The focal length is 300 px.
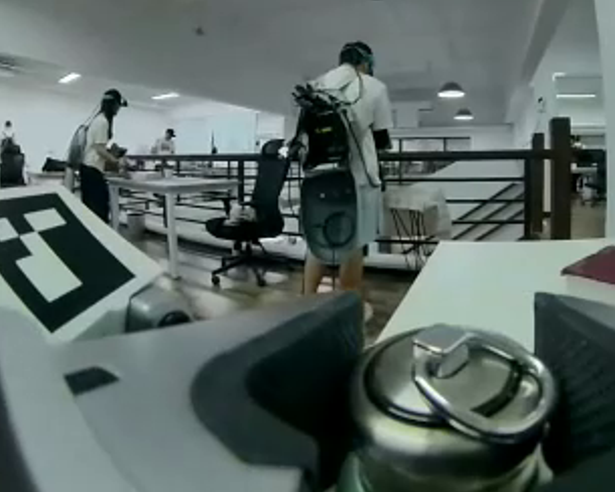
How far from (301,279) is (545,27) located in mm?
3071

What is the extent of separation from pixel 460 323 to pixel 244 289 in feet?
8.12

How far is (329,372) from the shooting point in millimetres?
92

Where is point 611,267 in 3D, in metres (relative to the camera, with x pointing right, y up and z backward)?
(0.353, -0.058, -0.258)

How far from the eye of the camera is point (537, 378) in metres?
0.07

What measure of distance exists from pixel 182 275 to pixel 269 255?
80.4cm

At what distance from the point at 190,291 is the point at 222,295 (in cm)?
29.5

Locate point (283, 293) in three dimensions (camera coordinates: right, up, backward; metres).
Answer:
(-0.186, -0.359, -2.554)

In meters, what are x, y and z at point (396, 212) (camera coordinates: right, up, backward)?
(0.574, 0.206, -2.003)

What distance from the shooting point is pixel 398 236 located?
217.2 centimetres

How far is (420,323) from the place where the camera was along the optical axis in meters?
0.36

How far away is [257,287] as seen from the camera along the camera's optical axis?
8.935ft

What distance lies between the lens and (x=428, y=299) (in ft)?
1.36

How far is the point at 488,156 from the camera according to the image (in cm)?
198.4

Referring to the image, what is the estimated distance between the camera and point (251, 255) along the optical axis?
9.903 feet

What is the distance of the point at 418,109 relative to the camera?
4.40 metres

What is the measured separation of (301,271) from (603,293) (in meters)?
2.73

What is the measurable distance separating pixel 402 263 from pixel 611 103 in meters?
2.05
